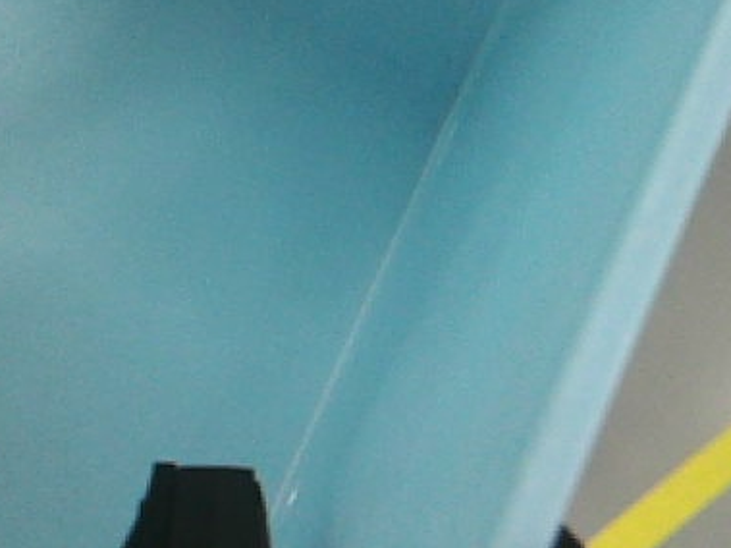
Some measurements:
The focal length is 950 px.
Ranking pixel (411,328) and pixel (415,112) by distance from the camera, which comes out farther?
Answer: Pixel (415,112).
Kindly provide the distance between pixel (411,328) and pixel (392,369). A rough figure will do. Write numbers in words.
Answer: Eight millimetres.
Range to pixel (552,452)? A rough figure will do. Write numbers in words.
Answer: Eighty-three millimetres.
